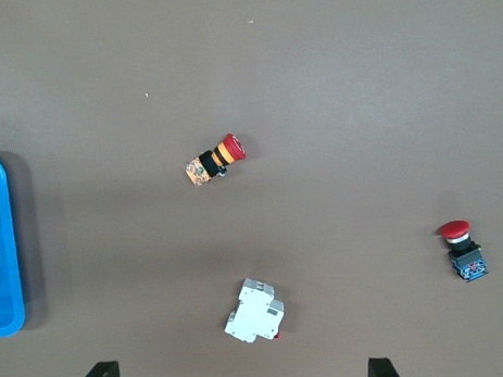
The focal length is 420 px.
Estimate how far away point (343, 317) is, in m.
0.611
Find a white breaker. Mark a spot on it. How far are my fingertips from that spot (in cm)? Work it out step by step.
Where the fingertips would meet: at (244, 367), depth ≈ 16.4 cm
White breaker: at (259, 315), depth ≈ 57.4 cm
Ahead = object depth - fingertip depth = 57.4 - 16.4 = 41.0 cm
Right of the fingertips ≈ -0.7 cm
Down from the fingertips ≈ 7.8 cm
Distance = √(ahead² + right² + down²) = √(41.0² + (-0.7)² + 7.8²) = 41.7 cm
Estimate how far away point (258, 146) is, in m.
0.568
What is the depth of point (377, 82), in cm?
54.8
